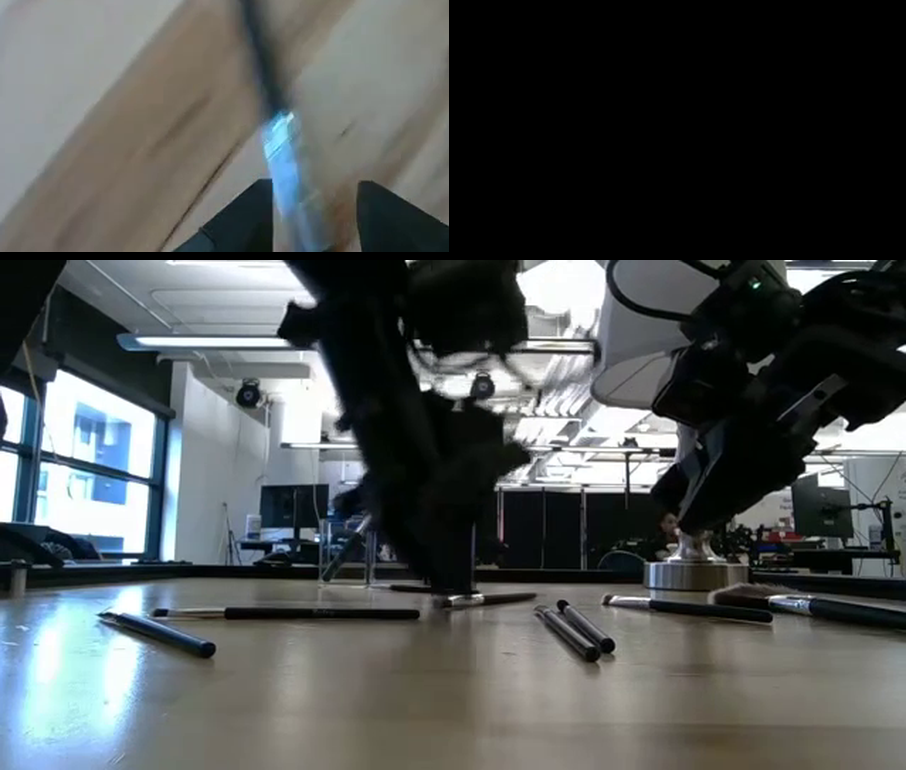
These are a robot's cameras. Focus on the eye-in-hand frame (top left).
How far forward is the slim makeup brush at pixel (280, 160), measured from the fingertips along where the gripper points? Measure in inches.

Approx. 0.5 inches.

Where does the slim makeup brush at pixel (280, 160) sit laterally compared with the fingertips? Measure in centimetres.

Something like 1.2 centimetres left.

